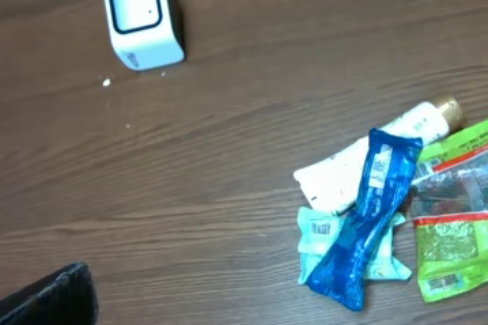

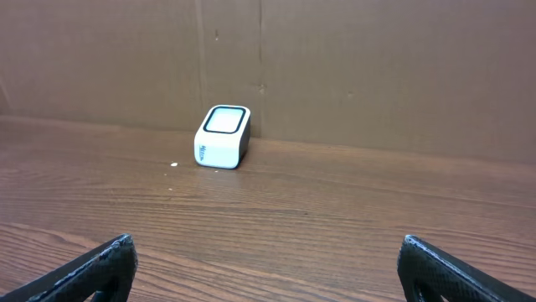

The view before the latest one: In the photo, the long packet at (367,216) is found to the right of the gripper.
